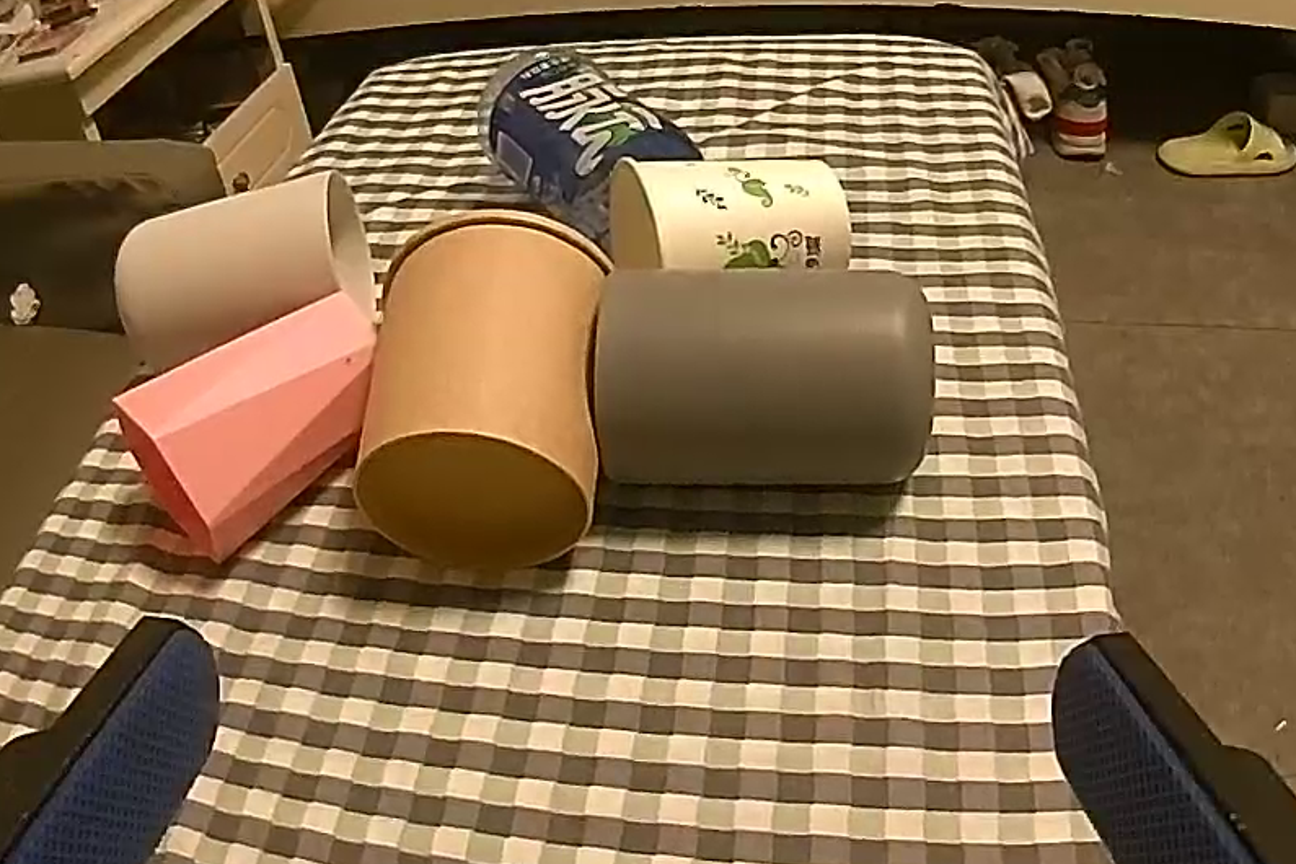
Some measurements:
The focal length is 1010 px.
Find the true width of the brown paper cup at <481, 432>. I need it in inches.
2.6
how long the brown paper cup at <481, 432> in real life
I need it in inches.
4.6
